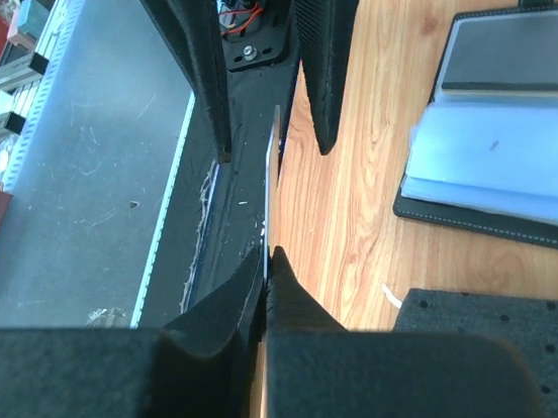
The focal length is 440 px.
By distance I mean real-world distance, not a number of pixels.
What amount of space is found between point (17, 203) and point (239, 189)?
0.39 metres

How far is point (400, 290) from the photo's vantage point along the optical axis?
0.891ft

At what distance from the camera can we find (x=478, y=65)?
280 mm

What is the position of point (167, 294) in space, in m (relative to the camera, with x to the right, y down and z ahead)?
(-0.096, 0.074, 0.378)

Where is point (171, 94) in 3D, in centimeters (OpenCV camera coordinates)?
(-11.9, -12.7, 48.1)

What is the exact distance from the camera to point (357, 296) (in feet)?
0.94

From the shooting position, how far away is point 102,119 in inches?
21.57

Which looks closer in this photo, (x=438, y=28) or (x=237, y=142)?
(x=438, y=28)

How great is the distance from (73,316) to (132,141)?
195 mm

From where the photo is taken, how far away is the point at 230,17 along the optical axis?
46.2cm

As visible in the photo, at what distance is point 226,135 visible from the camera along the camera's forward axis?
0.13m

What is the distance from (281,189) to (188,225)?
9.7cm

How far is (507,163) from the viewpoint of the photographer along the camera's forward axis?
0.24 m

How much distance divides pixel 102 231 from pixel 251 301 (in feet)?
1.35

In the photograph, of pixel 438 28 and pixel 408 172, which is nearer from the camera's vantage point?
pixel 408 172

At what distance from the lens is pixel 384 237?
0.29 metres

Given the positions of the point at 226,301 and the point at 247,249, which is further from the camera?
the point at 247,249

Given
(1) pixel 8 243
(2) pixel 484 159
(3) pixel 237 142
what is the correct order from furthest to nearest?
(1) pixel 8 243, (3) pixel 237 142, (2) pixel 484 159

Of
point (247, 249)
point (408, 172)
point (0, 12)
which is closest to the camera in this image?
point (408, 172)

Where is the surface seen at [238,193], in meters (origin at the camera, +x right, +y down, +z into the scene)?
(-0.035, -0.014, 0.376)

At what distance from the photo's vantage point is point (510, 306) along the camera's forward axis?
223 millimetres

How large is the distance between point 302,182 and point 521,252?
162 mm

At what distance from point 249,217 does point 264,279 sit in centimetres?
25.1
